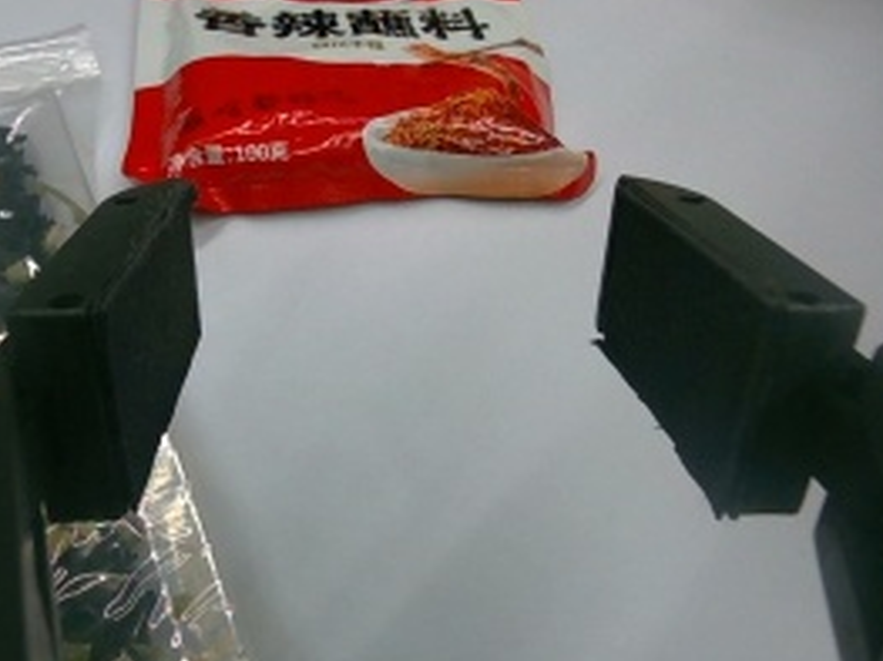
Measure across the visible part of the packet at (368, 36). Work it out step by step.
Physical size ≈ 15.3 cm
Edge pixels: (139, 36), (532, 36)
Size in the image = 532 - 139 = 393 px
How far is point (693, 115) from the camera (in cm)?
27.0
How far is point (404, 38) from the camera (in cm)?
27.3
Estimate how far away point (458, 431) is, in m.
0.185
